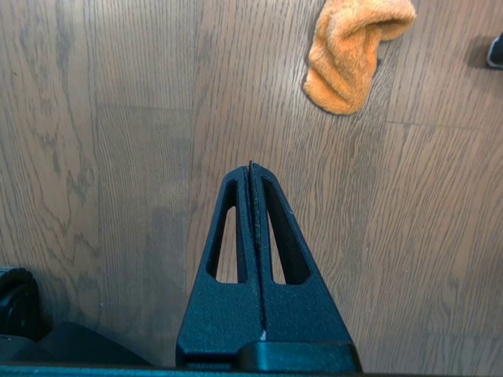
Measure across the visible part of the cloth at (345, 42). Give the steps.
Actual size ~ 8.0 cm
Edge pixels: (316, 24), (376, 61)
Size in the image = sqrt((376 - 316)**2 + (61 - 24)**2) = 70 px
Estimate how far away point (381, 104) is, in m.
0.42
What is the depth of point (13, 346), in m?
0.34
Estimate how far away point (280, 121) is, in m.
0.43
